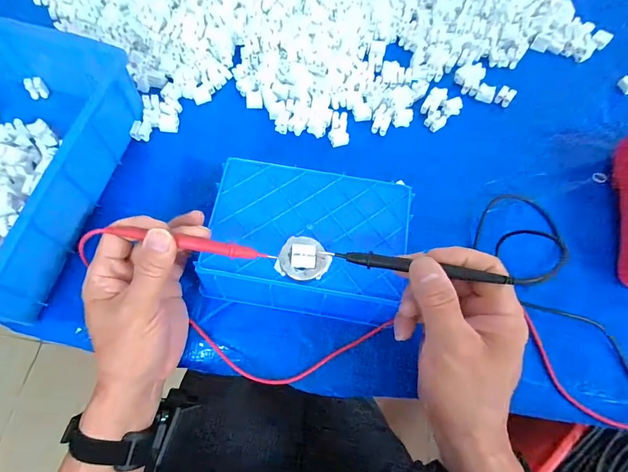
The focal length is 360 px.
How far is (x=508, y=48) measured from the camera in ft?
1.705

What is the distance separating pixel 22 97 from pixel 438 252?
0.503 metres

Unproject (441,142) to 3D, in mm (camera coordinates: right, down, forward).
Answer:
(157, -113, 464)

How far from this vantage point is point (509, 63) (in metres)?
0.517

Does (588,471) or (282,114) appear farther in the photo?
(588,471)

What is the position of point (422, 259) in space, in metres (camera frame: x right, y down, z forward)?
(0.080, 0.018, 0.273)

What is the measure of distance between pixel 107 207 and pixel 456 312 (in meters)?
0.365

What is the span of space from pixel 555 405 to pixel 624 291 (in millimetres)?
139

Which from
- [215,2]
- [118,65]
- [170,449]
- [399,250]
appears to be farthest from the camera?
[215,2]

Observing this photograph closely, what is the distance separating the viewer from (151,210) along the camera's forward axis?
415mm

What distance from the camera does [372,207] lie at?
34.7cm

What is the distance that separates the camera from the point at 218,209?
0.330 meters

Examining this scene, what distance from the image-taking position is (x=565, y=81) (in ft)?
1.700

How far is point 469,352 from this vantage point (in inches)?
9.73

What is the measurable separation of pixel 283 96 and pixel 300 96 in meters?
0.021

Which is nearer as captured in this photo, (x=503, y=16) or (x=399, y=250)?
(x=399, y=250)

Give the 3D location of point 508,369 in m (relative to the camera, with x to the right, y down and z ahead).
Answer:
(0.135, 0.093, 0.251)

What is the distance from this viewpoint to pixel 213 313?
0.356 meters

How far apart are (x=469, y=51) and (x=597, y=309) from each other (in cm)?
35.8

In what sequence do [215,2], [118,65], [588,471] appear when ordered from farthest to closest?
[588,471] → [215,2] → [118,65]

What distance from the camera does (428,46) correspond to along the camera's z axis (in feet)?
1.670

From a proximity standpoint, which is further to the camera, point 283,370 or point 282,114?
point 282,114
